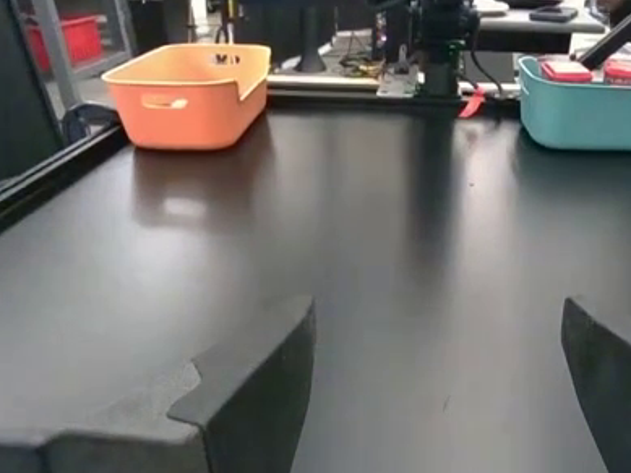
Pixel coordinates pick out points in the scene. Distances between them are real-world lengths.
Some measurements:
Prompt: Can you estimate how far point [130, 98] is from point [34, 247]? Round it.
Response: 20 centimetres.

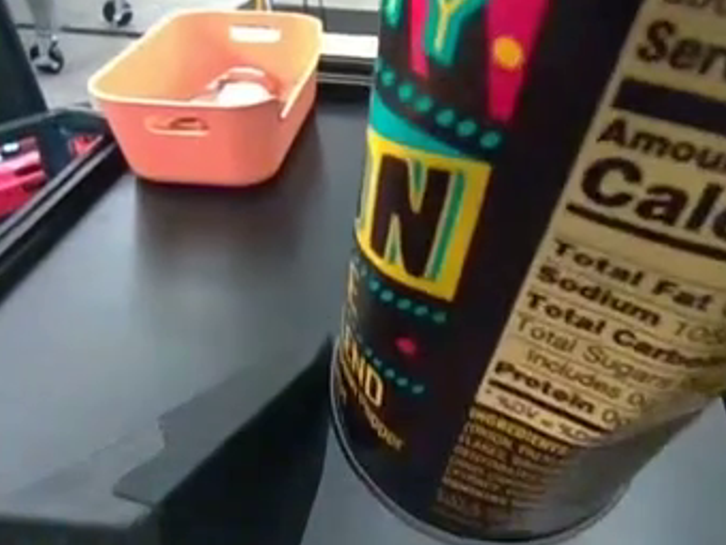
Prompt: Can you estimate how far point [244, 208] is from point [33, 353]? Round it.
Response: 18 centimetres.

